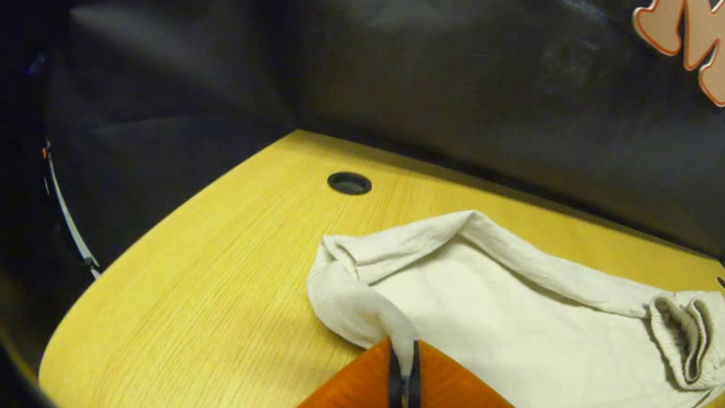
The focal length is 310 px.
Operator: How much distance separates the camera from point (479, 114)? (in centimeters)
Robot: 33.9
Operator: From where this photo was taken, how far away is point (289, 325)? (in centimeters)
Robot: 17.6
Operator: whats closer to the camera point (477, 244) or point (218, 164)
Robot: point (477, 244)
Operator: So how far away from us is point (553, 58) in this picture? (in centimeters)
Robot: 25.8
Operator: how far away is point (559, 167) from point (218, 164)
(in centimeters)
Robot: 50.4
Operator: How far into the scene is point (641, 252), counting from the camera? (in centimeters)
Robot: 32.0
